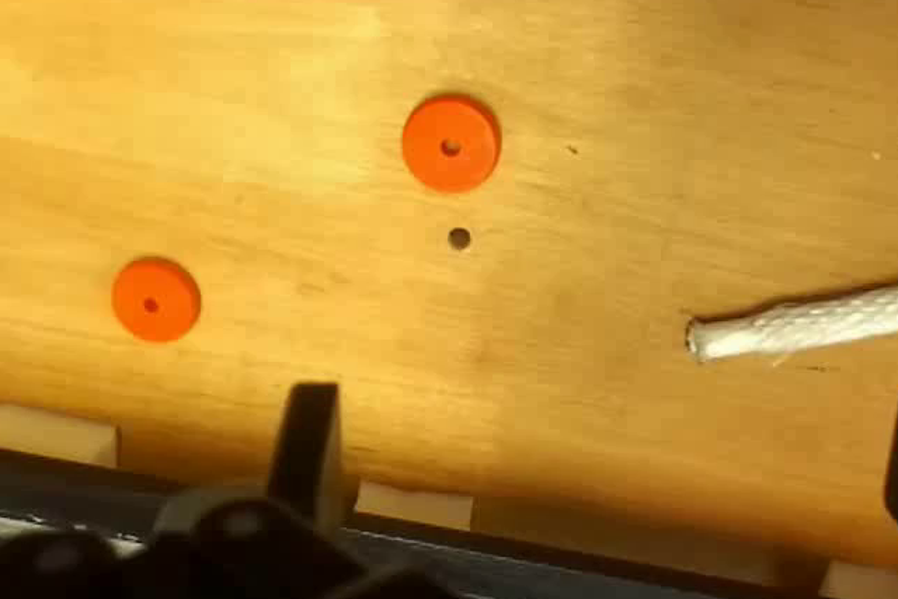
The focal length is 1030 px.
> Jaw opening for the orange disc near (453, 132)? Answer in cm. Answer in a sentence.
The breadth of the orange disc near (453, 132) is about 3.6 centimeters.
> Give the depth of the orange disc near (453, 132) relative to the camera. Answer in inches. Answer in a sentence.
Along the camera's viewing axis, the orange disc near (453, 132) is 15.2 inches out.
